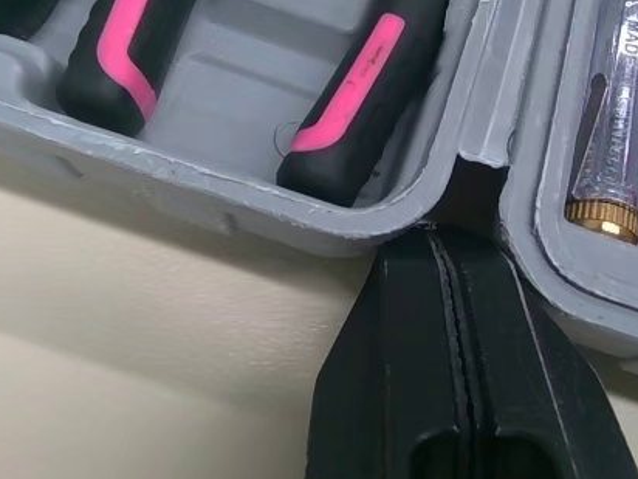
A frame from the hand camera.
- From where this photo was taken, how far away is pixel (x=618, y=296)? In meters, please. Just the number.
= 0.074
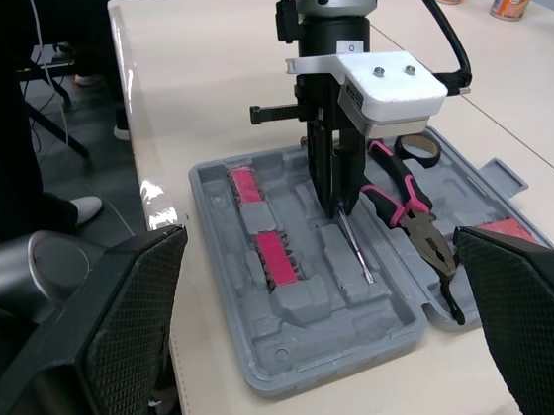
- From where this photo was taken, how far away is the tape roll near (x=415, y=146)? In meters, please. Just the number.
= 0.369
